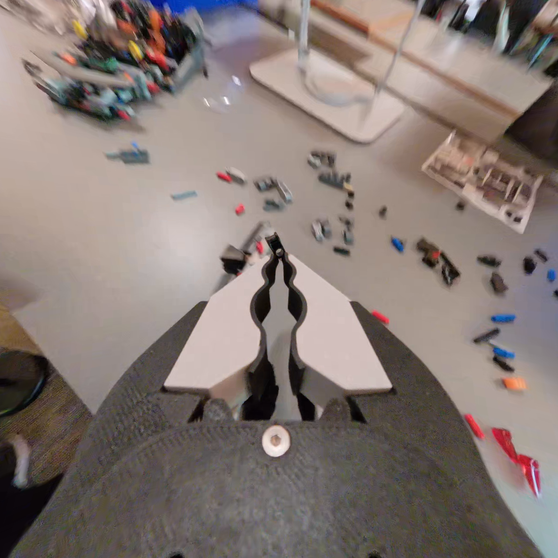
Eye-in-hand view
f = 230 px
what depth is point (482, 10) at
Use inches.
approximately 85.5 inches

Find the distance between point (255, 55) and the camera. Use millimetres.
approximately 396 millimetres

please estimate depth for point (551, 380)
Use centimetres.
approximately 20.5 centimetres

